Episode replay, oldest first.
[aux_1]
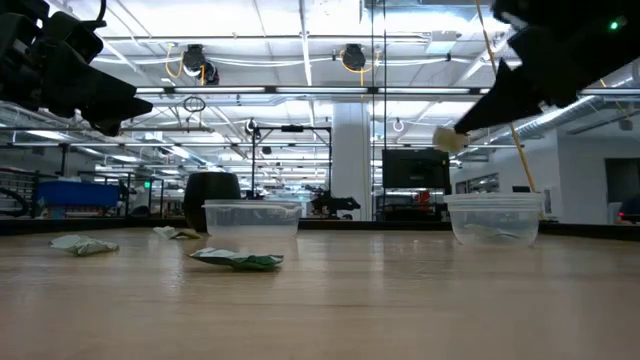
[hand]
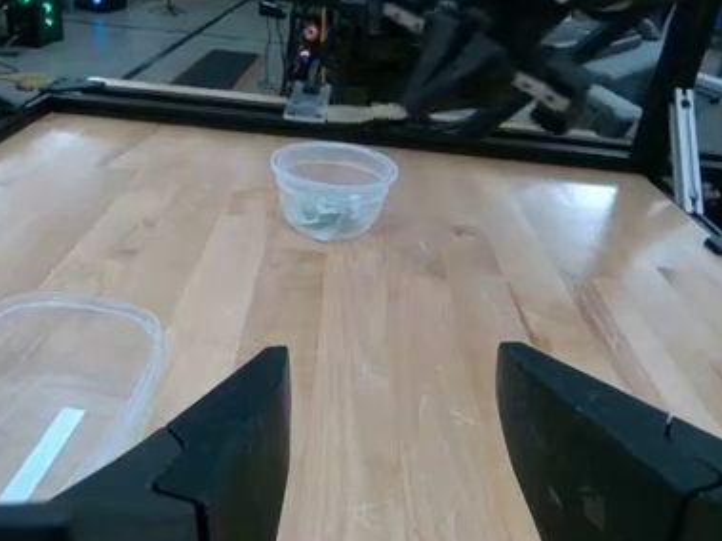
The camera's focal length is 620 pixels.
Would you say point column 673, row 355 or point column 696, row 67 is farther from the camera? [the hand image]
Point column 696, row 67.
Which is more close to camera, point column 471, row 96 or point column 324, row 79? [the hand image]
Point column 471, row 96.
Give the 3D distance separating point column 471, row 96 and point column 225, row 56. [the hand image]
About 139 in.
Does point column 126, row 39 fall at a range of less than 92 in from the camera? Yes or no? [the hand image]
No.
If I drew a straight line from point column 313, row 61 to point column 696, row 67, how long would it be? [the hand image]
About 17 in.
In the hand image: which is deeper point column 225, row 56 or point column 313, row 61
Point column 225, row 56.
